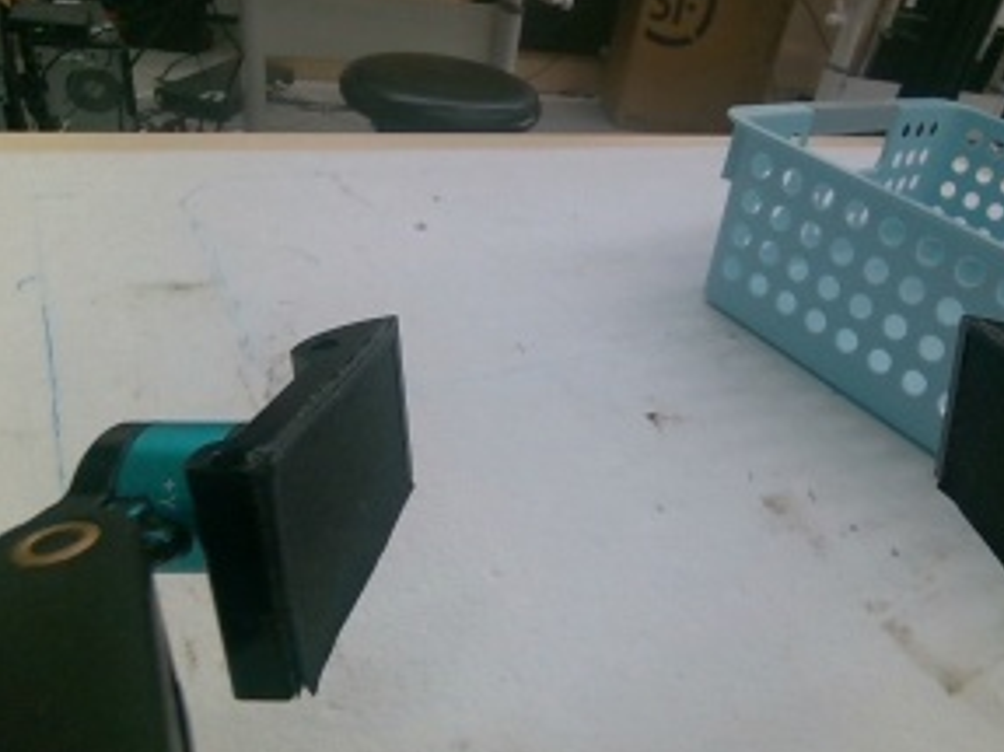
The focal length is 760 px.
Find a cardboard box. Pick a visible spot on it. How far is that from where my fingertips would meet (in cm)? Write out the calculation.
Where the fingertips would meet: at (673, 406), depth ≈ 11.4 cm
Cardboard box: at (704, 12), depth ≈ 247.3 cm
Ahead = object depth - fingertip depth = 247.3 - 11.4 = 235.9 cm
Right of the fingertips ≈ 30.3 cm
Down from the fingertips ≈ -113.1 cm
Straight-line distance = sqrt(ahead^2 + right^2 + down^2) = sqrt(235.9^2 + 30.3^2 + (-113.1)^2) = 263.4 cm
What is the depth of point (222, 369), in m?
0.242
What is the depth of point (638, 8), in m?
2.438
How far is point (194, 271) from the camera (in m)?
0.284
